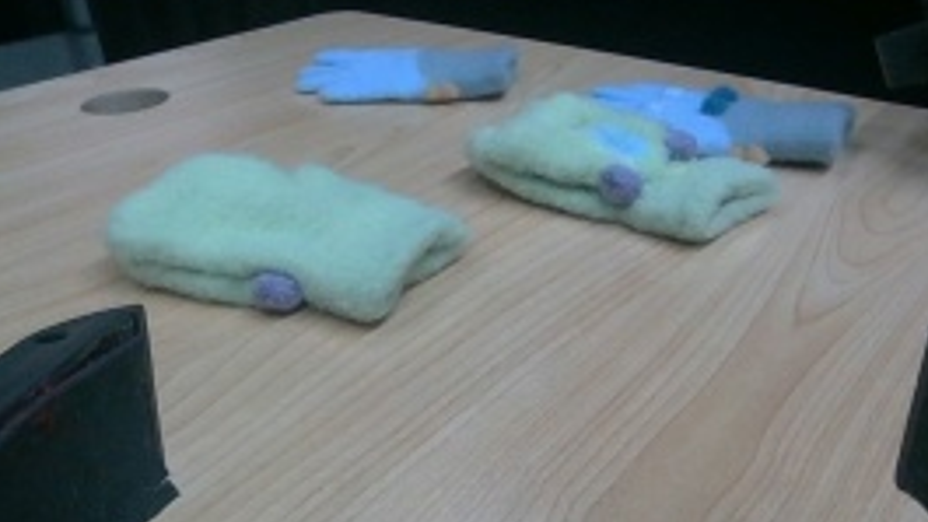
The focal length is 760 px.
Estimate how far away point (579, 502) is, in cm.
17.5
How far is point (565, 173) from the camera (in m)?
0.293
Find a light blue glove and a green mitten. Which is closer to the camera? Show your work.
Light blue glove: at (348, 75), depth ≈ 44.9 cm
Green mitten: at (250, 232), depth ≈ 25.5 cm
Comparison: 25.5 < 44.9
Closer: green mitten
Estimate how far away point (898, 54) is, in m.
0.322
